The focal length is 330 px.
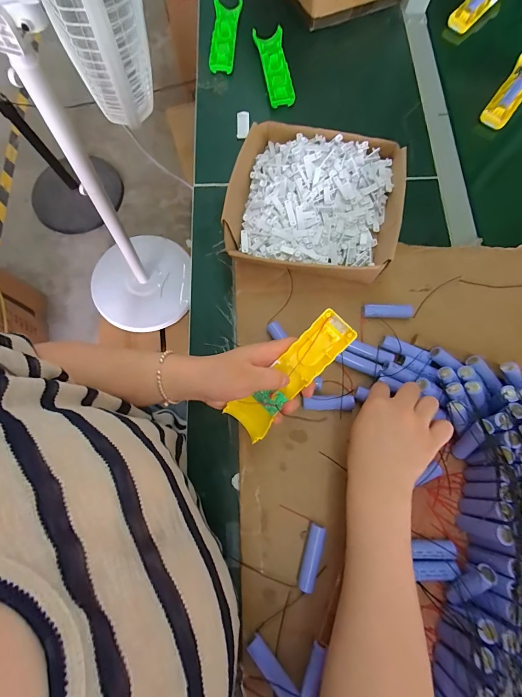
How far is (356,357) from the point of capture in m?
0.441

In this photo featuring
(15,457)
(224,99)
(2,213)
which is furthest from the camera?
(2,213)

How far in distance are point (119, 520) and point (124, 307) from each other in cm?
100.1

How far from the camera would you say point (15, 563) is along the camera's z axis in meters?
0.171

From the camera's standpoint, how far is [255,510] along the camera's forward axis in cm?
41.4

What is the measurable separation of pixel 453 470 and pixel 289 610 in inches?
9.89

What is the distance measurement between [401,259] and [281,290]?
0.602 feet

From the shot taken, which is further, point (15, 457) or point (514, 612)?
point (514, 612)

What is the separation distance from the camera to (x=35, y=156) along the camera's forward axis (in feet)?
4.231

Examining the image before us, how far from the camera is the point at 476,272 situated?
18.89 inches

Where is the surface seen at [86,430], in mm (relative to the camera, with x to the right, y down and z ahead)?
(-137, 63, 257)

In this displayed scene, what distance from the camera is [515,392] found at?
1.239 feet

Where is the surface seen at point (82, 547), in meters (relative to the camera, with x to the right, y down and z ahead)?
(-0.107, 0.118, 0.201)

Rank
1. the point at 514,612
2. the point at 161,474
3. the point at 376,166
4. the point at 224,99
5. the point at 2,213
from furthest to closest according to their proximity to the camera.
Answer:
1. the point at 2,213
2. the point at 224,99
3. the point at 376,166
4. the point at 514,612
5. the point at 161,474

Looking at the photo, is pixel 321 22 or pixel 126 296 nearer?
pixel 321 22

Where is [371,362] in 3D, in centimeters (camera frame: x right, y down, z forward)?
(14.5, 1.7, 44.0)

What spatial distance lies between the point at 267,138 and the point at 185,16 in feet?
3.576

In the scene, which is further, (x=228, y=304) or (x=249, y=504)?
(x=228, y=304)

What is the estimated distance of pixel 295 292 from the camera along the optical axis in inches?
18.89

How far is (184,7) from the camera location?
108.3cm

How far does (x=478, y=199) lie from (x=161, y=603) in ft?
4.381

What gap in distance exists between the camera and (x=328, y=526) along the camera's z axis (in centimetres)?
40.3

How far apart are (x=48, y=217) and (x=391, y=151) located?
4.430ft
